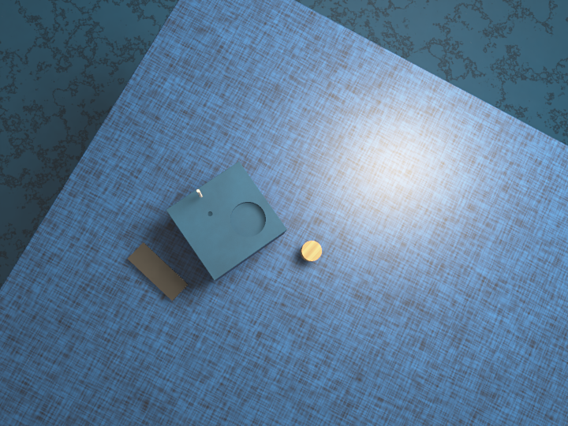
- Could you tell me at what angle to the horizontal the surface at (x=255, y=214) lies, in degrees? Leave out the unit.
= 0
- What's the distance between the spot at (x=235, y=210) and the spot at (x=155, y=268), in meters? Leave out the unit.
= 0.159
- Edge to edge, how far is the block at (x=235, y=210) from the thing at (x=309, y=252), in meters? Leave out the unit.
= 0.035
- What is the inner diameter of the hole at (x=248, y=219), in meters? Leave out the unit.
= 0.052
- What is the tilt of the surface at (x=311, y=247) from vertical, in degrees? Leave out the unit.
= 90
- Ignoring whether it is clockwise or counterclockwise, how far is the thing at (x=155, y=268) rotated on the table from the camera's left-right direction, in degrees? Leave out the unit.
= 43
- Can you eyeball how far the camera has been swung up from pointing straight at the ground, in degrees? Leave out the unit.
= 9
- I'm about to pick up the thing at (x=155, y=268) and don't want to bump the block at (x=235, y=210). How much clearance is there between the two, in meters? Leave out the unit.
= 0.040
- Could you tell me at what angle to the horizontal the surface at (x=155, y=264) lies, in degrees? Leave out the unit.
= 0
